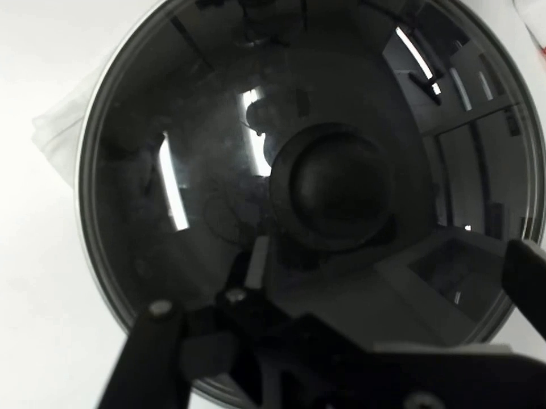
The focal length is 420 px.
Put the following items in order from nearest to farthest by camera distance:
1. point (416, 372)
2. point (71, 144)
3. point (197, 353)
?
1. point (416, 372)
2. point (197, 353)
3. point (71, 144)

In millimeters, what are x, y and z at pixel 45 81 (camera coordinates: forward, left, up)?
(310, 159, 87)

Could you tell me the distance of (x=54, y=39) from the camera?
310mm

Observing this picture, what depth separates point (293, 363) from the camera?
0.087m

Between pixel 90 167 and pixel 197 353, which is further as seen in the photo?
pixel 90 167

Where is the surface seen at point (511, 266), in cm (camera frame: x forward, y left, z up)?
(14.8, -8.9, -2.3)

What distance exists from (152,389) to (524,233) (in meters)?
0.223

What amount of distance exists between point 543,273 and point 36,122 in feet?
1.049

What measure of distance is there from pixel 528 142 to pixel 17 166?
33.5 centimetres

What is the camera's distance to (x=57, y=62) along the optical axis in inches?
12.20

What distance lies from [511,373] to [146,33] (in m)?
0.213

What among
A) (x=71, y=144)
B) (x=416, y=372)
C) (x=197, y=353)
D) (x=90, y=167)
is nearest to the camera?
(x=416, y=372)

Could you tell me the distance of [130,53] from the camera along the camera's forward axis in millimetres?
216

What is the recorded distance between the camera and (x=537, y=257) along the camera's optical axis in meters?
0.133

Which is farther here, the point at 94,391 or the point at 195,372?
the point at 94,391

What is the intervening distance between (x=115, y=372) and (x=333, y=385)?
0.046 m

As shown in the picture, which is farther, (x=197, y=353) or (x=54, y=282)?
(x=54, y=282)

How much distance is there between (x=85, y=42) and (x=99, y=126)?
0.130 meters

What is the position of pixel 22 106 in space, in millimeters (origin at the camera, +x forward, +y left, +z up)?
(309, 174, 69)

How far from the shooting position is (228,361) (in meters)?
0.117

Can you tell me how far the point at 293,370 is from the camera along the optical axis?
0.290 feet

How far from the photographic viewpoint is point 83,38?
31.1 cm

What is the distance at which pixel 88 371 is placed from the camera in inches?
12.53
